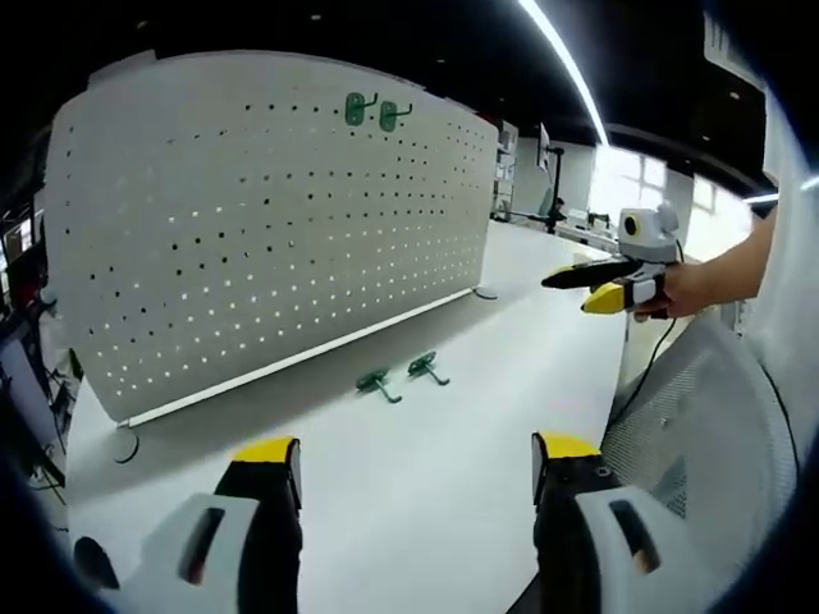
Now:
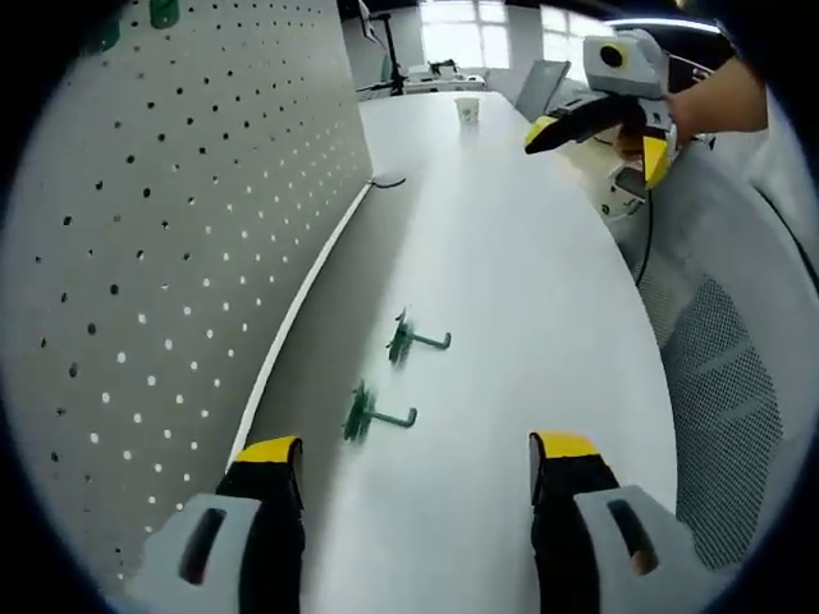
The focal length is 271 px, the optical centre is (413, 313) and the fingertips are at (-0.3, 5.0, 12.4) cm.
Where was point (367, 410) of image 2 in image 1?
[379, 383]
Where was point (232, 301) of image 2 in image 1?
[319, 302]
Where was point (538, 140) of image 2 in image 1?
[553, 278]
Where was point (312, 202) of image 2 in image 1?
[414, 281]
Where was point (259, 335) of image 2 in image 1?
[325, 331]
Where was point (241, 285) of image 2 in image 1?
[330, 299]
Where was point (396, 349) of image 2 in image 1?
[415, 370]
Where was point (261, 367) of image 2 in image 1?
[317, 346]
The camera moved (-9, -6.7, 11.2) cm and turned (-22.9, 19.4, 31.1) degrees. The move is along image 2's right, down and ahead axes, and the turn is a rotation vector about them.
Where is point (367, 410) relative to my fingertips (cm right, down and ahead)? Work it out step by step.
In image 1: (379, 383)
Lens distortion: small
With the camera's turn undone = (379, 383) rotated by (22.9, -19.4, -31.1) degrees = (300, 312)
Disparity in y = 312 - 410 = -98 px
Pixels from centre = 312 - 313 = -1 px
Depth = (focal length * move down - pixels from centre * move ahead) / disparity = (271 * (-6.7) - (-1) * 11.2) / (-98) = (-1815.7 - (-11.2)) / (-98) = -1804.5 / (-98) = 18.4 cm
Right of the camera: about -3.4 cm
Down from the camera: about 7.0 cm
From the fingertips = (right, down, depth) - fingertips = (-3.4, 7.0, 18.4) - (-0.3, 5.0, 12.4) = (-3.1, 2.0, 6.0) cm
Between the fingers? no
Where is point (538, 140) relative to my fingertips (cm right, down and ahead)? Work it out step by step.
In image 1: (553, 278)
Lens distortion: too large to triangulate
Depth by eye: about 14.2 cm
Right of the camera: about 8.5 cm
Down from the camera: about -11.8 cm
From the fingertips = (right, down, depth) - fingertips = (8.5, -11.8, 14.2) - (-0.3, 5.0, 12.4) = (8.8, -16.8, 1.8) cm
Between the fingers? no
